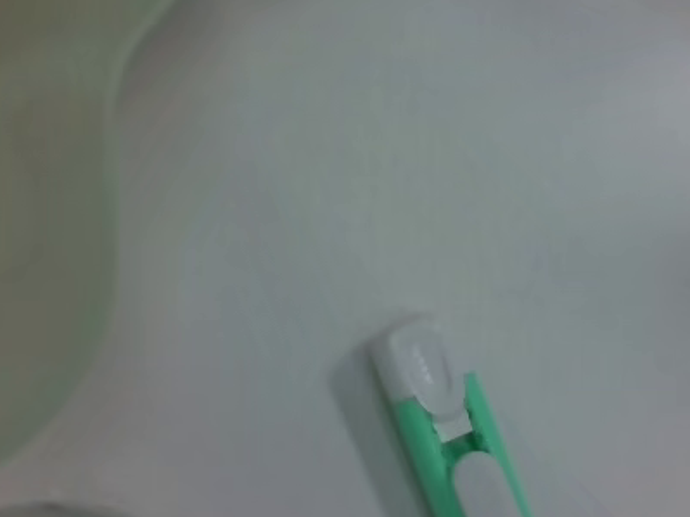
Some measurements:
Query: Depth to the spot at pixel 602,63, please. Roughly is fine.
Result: Estimated at 21cm.
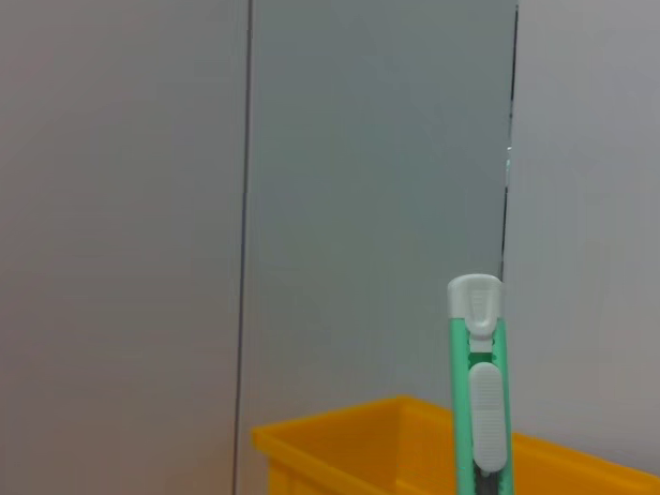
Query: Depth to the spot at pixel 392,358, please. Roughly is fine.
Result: Estimated at 62cm.
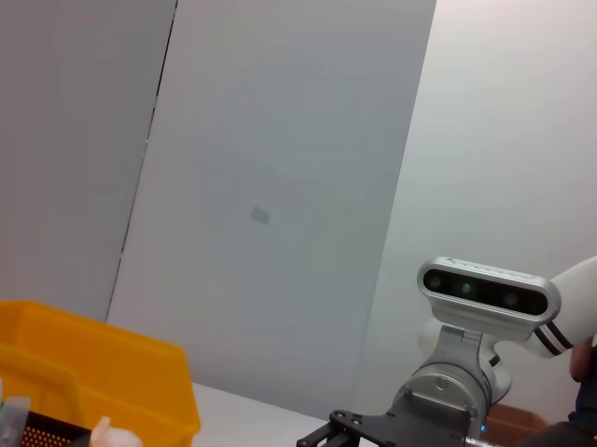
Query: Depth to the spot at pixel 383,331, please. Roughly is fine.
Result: Estimated at 274cm.
